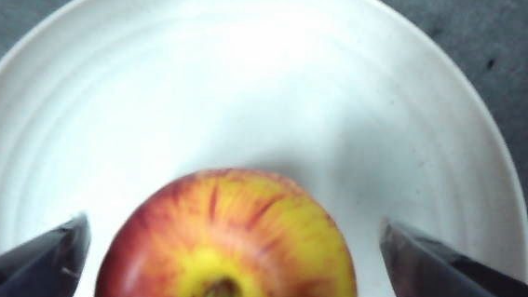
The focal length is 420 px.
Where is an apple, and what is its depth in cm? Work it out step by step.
Pixel: (228, 253)
Edge pixels: (100, 269), (353, 269)
Span in the image = 353 - 100 = 253 px
Physical span ≈ 6.1 cm
Distance from the camera = focal length · physical span / span in the image = 420 · 6.1 / 253 = 10.1 cm
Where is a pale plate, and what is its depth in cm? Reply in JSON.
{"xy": [181, 68], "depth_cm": 17.3}
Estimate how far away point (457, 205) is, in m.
0.16
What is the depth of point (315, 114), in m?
0.17
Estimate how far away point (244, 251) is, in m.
0.09
